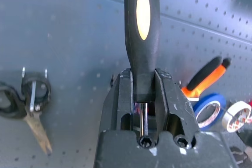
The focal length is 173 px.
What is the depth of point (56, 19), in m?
0.204
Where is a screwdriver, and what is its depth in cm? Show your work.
Location: (141, 29)
Endpoints: (127, 53), (157, 52)
Size in pixels = √((157 - 127)² + (53 - 52)²) = 30 px
Actual size ≈ 2.1 cm
Distance = focal length · actual size / size in pixels = 173 · 2.1 / 30 = 12.1 cm
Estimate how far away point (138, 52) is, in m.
0.118
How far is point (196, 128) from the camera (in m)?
0.075
